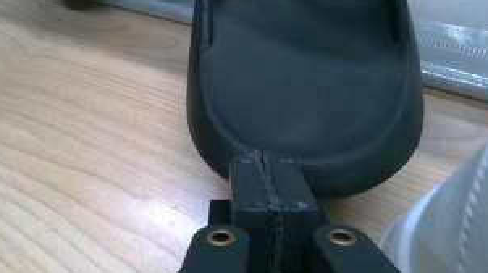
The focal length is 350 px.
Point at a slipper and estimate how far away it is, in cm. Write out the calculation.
Location: (304, 89)
Endpoints: (189, 83), (420, 83)
Apparent size = 420 - 189 = 231 px
Actual size ≈ 7.8 cm
Depth = focal length × actual size / apparent size = 350 × 7.8 / 231 = 11.8 cm
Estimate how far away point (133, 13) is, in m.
0.238
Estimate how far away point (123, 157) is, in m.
0.174
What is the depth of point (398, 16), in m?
0.127
